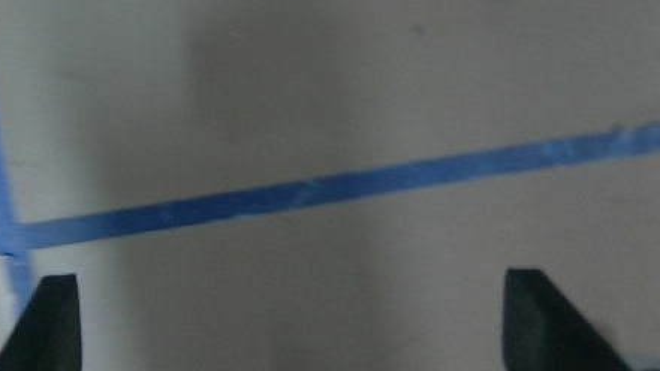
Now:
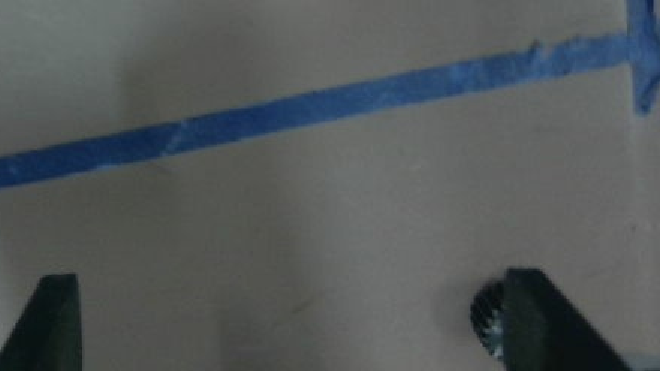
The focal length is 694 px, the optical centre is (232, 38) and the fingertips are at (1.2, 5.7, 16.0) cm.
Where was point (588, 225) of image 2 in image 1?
[658, 285]
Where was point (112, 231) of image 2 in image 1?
[244, 271]
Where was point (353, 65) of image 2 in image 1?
[459, 139]
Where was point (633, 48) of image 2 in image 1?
out of view
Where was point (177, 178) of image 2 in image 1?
[302, 229]
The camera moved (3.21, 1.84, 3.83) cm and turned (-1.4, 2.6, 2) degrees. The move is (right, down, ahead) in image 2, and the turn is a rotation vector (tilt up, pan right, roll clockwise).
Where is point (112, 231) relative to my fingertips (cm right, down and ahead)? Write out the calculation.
Match in image 1: (244, 271)
Lens distortion: small
With the camera's turn undone = (244, 271) rotated by (1.4, -2.6, -2) degrees = (220, 252)
Shift in x = 220 - 112 = 108 px
Pixels from centre = 220 - 232 = -12 px
Depth = (focal length * move right - pixels from centre * move ahead) / shift = (694 * 3.21 - (-12) * 3.83) / 108 = (2227.74 - (-45.96)) / 108 = 2273.7 / 108 = 21.1 cm
Right of the camera = (x - centre x) * depth / focal length = (112 - 232) * 21.1 / 694 = -3.6 cm
Down from the camera = (y - centre y) * depth / focal length = (231 - 38) * 21.1 / 694 = 5.9 cm
Offset = (right, down, depth) - fingertips = (-3.6, 5.9, 21.1) - (1.2, 5.7, 16.0) = (-4.8, 0.2, 5.1) cm
Is that point where the fingertips would close? no
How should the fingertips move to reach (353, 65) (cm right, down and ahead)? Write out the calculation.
Match in image 1: (459, 139)
Lens distortion: small
With the camera's turn undone = (459, 139) rotated by (1.4, -2.6, -2) degrees = (427, 113)
Shift in x = 427 - 353 = 74 px
Pixels from centre = 427 - 232 = 195 px
Depth = (focal length * move right - pixels from centre * move ahead) / shift = (694 * 3.21 - 195 * 3.83) / 74 = (2227.74 - 746.85) / 74 = 1480.89 / 74 = 20.0 cm
Right of the camera = (x - centre x) * depth / focal length = (353 - 232) * 20.0 / 694 = 3.5 cm
Down from the camera = (y - centre y) * depth / focal length = (65 - 38) * 20.0 / 694 = 0.8 cm
Offset = (right, down, depth) - fingertips = (3.5, 0.8, 20.0) - (1.2, 5.7, 16.0) = (2.3, -4.9, 4.0) cm
Is that point where the fingertips would close? no
